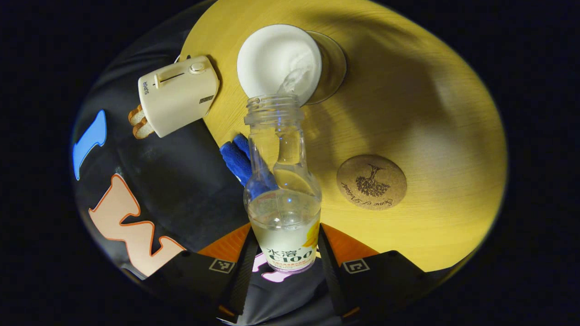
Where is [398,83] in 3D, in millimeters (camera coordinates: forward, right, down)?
(77, 87, -73)

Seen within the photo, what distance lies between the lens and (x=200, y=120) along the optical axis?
39.6 cm

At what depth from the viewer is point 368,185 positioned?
15.7 centimetres

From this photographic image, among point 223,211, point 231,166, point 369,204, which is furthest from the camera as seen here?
point 223,211

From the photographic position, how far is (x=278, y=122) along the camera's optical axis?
77 mm

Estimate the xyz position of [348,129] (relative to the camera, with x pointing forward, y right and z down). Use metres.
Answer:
(0.137, 0.059, -0.038)

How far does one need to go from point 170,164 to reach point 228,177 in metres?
0.193

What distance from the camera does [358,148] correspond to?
142mm

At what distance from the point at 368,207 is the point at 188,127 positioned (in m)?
0.507

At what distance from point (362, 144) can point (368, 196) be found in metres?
0.082

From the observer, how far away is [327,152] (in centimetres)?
17.2

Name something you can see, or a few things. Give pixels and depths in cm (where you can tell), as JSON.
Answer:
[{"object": "white teacup", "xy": [277, 60], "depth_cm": 10.3}, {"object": "glass saucer", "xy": [334, 67]}, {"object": "clear water bottle", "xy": [281, 181]}, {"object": "round cork coaster", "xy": [371, 181], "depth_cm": 15.1}]

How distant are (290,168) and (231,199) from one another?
1.342 ft

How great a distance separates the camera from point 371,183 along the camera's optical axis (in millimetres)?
153

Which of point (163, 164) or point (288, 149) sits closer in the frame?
point (288, 149)

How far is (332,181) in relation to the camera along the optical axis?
0.639ft

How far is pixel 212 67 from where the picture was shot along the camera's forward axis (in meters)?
0.191

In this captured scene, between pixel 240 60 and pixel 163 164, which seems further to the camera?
pixel 163 164
